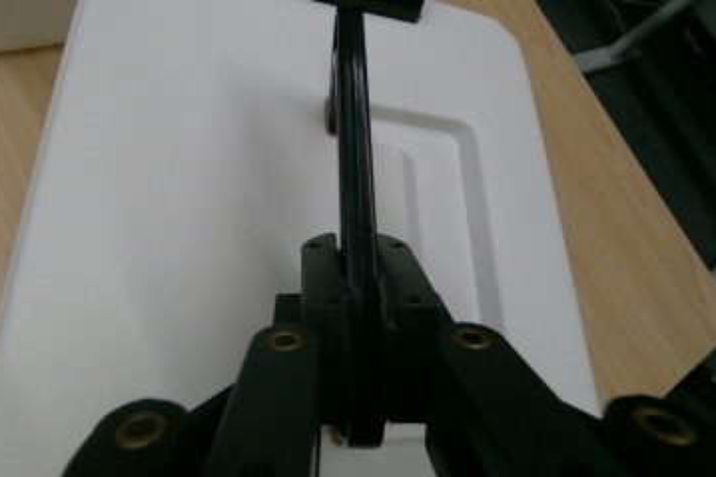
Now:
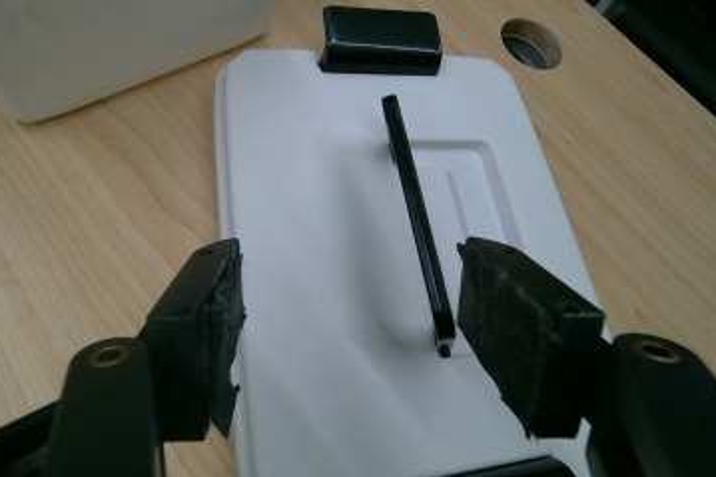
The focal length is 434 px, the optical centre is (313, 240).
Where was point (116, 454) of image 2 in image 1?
on the gripper
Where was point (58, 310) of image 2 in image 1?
out of view
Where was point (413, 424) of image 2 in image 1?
hidden
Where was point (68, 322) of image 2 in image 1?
out of view
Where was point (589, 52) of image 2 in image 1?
[552, 94]
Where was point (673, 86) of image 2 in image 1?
[622, 143]
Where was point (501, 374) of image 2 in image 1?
on the gripper
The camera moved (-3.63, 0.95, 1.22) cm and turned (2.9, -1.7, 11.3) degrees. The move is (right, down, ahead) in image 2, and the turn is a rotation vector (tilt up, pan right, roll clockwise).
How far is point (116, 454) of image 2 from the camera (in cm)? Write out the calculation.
In image 1: it moves with the camera, so can't triangulate
Depth ≈ 5.0 cm
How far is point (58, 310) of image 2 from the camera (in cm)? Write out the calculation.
In image 1: out of view, so can't triangulate
Depth ≈ 18.8 cm
